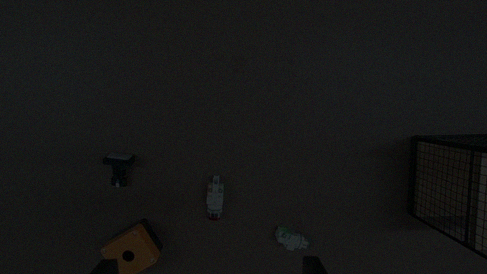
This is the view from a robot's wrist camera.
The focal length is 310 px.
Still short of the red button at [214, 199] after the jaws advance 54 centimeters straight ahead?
no

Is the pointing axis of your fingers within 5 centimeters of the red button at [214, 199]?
no

